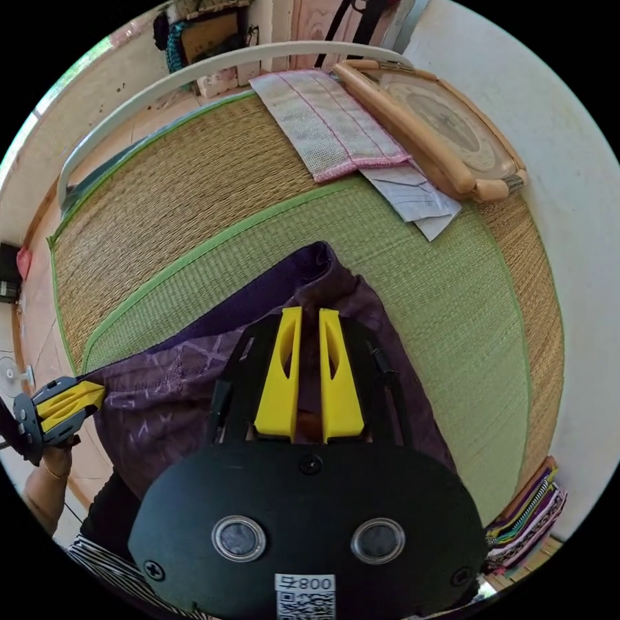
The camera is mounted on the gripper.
In this image, the depth of the surface at (344, 182) is roughly 21.5 cm.
As the crow flies, the surface at (150, 300) to the surface at (358, 209) is 27.7 cm.
The picture puts the surface at (150, 300) at a depth of 18.5 cm.
